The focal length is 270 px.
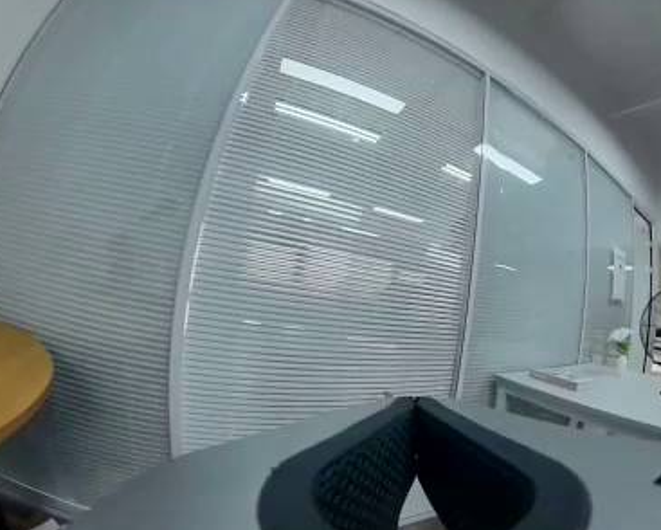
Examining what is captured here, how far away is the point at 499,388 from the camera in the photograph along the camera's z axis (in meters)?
0.986

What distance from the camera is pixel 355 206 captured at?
0.959m

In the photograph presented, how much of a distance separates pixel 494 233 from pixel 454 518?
1.253m

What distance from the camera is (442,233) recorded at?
1029mm

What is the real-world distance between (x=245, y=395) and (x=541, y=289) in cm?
143.4

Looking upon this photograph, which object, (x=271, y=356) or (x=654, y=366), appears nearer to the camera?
(x=271, y=356)

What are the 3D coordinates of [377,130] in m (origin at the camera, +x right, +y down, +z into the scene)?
(0.160, -0.524, 0.990)

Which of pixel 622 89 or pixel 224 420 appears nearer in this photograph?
pixel 224 420

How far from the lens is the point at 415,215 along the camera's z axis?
1.006 meters

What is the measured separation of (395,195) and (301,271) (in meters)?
0.445

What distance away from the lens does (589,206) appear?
1.294m

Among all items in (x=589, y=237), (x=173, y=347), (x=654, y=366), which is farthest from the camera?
(x=654, y=366)

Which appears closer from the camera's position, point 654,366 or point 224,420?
point 224,420

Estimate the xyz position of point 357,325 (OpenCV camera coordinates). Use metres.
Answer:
(0.089, 0.211, 0.939)

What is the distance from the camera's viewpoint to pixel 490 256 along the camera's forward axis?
3.497 feet

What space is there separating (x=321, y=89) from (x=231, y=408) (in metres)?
1.145

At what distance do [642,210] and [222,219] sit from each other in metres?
3.569

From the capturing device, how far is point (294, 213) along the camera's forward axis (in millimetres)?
915

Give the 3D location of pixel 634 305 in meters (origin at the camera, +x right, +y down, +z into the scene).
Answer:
(2.770, 0.393, 1.487)

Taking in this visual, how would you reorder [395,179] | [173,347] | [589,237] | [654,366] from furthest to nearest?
[654,366], [589,237], [395,179], [173,347]

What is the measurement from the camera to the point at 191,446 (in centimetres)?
79.7

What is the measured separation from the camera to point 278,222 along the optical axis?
2.965 feet

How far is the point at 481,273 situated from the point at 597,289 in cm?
118.0
